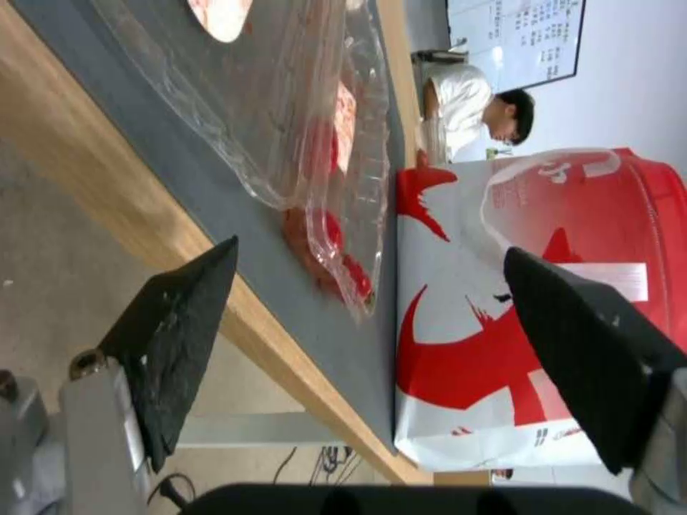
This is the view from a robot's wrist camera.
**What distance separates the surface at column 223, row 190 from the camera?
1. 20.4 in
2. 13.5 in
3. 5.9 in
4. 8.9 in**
3

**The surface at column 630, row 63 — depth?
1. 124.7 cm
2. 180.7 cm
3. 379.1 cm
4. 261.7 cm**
4

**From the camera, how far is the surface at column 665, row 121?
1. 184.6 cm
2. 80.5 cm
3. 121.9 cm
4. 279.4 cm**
4

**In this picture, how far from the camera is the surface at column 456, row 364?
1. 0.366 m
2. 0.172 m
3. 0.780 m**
1

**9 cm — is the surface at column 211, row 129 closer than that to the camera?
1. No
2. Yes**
1

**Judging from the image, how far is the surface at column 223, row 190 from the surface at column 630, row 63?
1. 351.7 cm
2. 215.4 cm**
1

